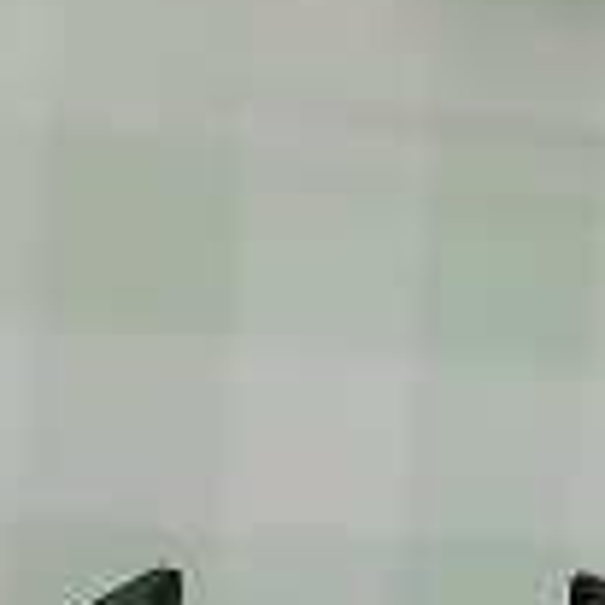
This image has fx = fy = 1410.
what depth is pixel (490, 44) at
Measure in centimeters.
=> I'd say 31.0cm.
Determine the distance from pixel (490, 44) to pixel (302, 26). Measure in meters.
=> Roughly 0.042m in a straight line.
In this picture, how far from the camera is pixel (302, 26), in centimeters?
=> 30.1cm or so.
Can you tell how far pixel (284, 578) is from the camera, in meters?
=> Around 0.290m.
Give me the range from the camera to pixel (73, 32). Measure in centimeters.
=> Looks like 29.1cm.
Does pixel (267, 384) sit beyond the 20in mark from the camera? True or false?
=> false
